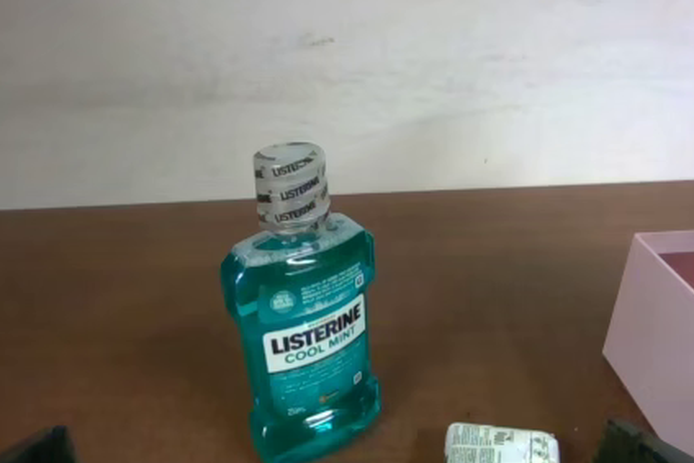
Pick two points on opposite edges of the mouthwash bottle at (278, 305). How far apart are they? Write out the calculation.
Physical size ≈ 6.8 cm
Endpoints: (228, 309), (365, 299)
Size in the image = √((365 - 228)² + (309 - 299)²) = 137 px
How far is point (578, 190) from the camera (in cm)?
60.2
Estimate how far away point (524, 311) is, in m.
0.41
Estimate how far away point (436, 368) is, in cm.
36.1
